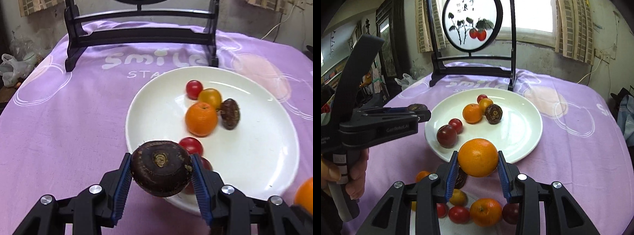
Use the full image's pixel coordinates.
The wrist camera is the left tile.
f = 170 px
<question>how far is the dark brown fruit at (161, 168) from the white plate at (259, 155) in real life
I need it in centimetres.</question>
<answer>17.8 cm</answer>
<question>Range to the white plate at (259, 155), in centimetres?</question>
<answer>20.7 cm</answer>
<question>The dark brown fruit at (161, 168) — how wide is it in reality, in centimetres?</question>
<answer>4.0 cm</answer>
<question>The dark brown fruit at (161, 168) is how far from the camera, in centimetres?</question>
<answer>10.1 cm</answer>
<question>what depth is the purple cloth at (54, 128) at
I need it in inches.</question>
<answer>9.1 in</answer>
